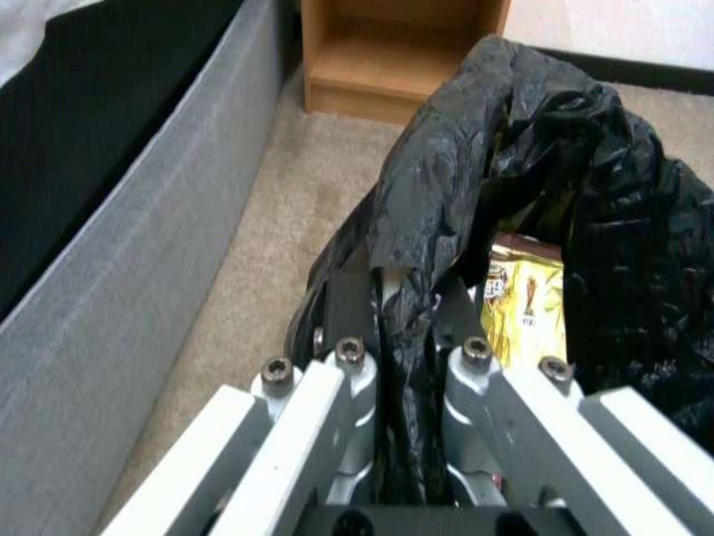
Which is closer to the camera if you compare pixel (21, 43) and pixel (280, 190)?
Pixel (21, 43) is closer to the camera.
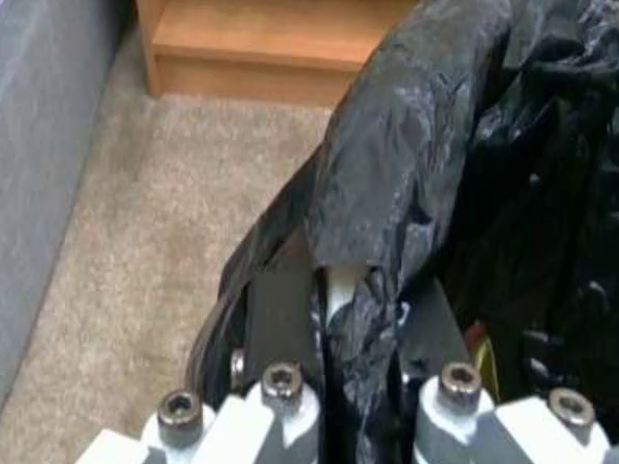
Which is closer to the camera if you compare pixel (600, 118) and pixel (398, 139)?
Pixel (398, 139) is closer to the camera.
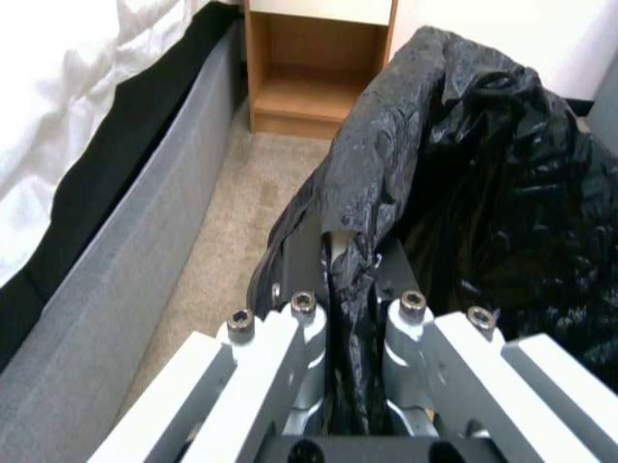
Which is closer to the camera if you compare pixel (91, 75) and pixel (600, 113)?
Pixel (91, 75) is closer to the camera.
